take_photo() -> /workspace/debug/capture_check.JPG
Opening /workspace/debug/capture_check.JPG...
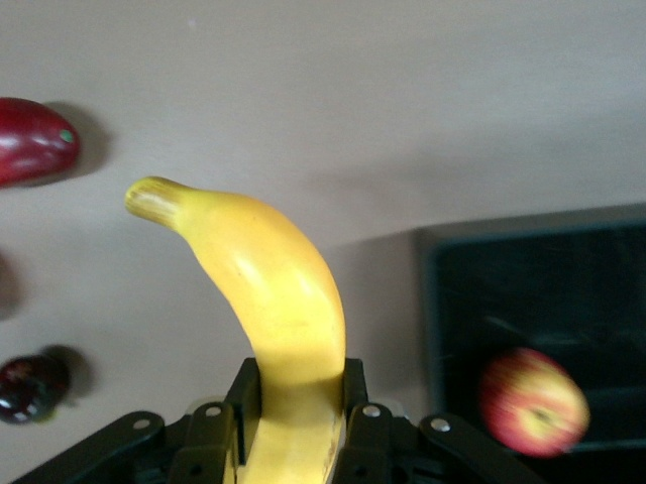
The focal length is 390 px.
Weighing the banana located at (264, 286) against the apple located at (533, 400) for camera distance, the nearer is the banana.
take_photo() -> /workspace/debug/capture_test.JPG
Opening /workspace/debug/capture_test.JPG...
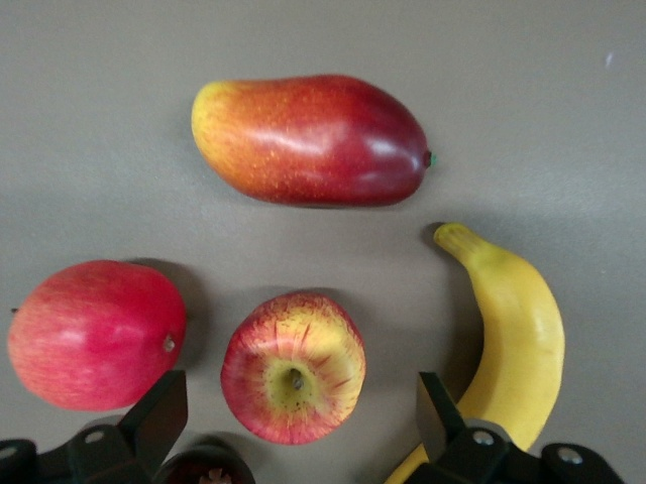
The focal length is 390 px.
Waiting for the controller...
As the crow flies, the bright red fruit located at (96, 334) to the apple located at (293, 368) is 0.09 meters.
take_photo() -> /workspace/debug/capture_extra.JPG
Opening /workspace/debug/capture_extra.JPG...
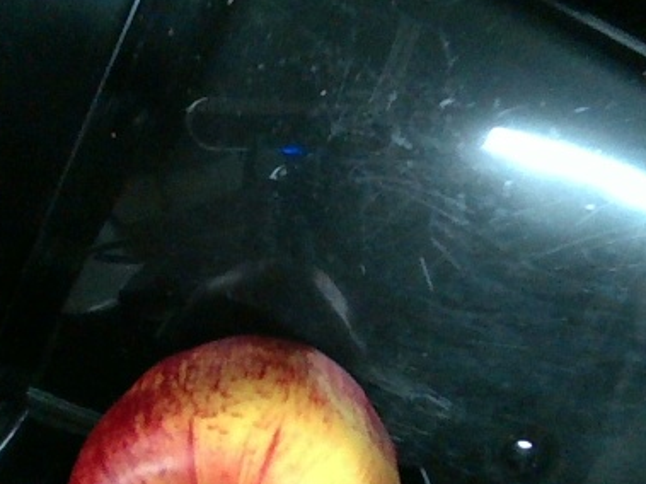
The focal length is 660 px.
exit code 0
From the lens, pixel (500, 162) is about 0.18 meters away.
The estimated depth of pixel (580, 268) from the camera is 0.18 meters.
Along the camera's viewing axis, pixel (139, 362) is 0.18 meters out.
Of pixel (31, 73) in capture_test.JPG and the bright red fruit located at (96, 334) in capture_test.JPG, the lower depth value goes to the bright red fruit located at (96, 334) in capture_test.JPG.
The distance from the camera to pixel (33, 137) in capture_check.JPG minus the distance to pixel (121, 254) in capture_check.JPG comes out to -0.07 meters.
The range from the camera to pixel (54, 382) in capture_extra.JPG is 0.18 meters.
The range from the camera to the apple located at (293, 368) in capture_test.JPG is 0.19 meters.
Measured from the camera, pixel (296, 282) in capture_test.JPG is 0.24 meters away.
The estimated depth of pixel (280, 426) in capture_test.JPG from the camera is 0.18 meters.
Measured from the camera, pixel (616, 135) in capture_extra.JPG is 0.18 meters away.
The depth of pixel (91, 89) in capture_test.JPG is 0.23 meters.
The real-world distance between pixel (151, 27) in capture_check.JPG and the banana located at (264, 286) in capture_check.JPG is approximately 0.28 meters.
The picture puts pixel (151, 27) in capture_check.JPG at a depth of 0.31 meters.
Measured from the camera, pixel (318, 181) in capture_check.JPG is 0.33 meters away.
